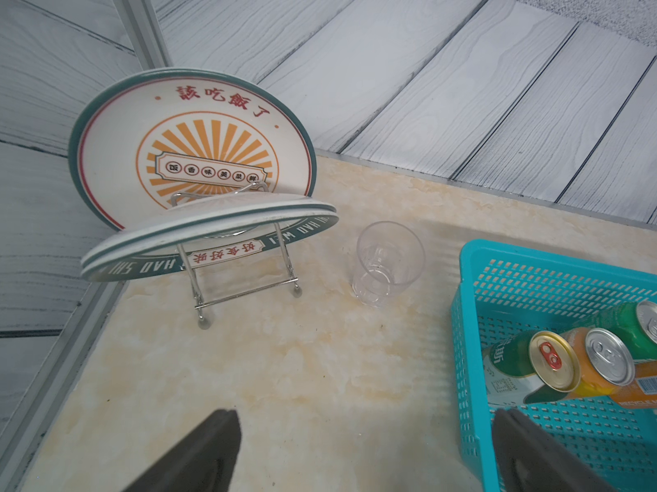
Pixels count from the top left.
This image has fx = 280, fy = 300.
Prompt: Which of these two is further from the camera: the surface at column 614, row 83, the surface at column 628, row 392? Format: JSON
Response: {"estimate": "surface at column 614, row 83"}

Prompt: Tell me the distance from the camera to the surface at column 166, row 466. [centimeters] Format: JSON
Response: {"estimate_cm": 6.8}

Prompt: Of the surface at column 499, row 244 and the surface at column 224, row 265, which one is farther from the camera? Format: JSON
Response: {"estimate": "surface at column 224, row 265"}

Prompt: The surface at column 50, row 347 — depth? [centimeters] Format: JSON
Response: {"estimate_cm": 35.6}

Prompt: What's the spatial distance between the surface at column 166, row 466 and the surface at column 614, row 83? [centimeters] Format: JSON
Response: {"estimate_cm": 59.9}

